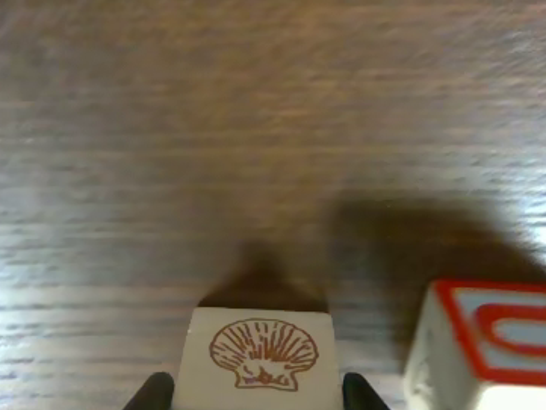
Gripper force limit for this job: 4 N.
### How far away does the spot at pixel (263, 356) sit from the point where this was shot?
9.1 centimeters from the camera.

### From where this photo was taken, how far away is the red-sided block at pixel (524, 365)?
That's 8.3 centimeters.

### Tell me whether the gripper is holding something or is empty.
The gripper appears to be holding a pale block between its two dark fingertips.

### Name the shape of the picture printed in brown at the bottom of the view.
A scallop seashell

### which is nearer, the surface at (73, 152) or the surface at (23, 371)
That would be the surface at (73, 152).

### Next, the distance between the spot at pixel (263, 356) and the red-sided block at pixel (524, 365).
Close to 4.5 centimeters.

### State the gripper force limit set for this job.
4 N

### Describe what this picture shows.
A pale block printed with a brown seashell sits between two dark gripper fingertips over a brown wood-grain surface, with a red-edged white block to its right.

